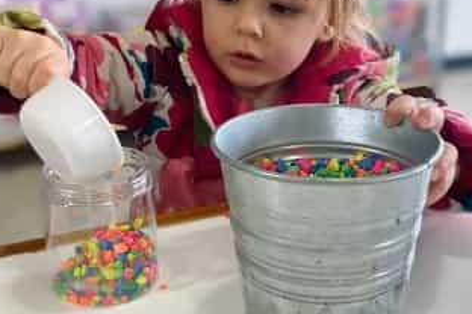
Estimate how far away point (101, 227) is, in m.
0.638
